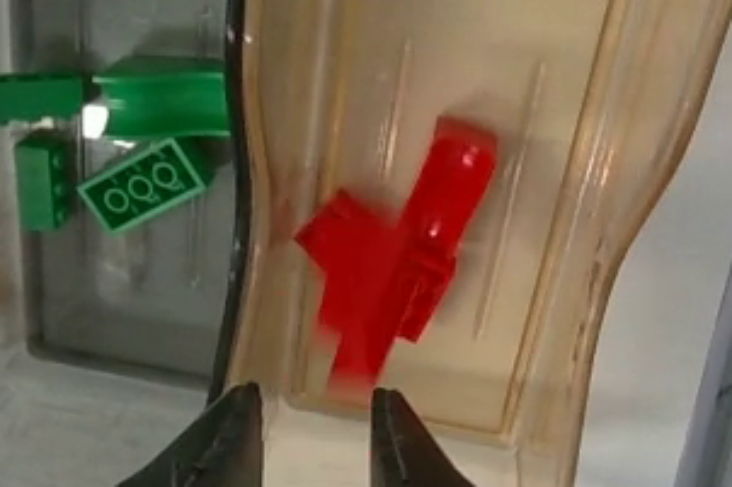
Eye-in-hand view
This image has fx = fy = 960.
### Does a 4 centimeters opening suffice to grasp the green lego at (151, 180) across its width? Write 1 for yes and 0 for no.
1

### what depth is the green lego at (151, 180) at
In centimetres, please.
about 24.3 centimeters

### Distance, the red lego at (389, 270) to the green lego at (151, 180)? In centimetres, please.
about 6.5 centimeters

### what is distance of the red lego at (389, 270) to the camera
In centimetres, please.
about 24.4 centimeters

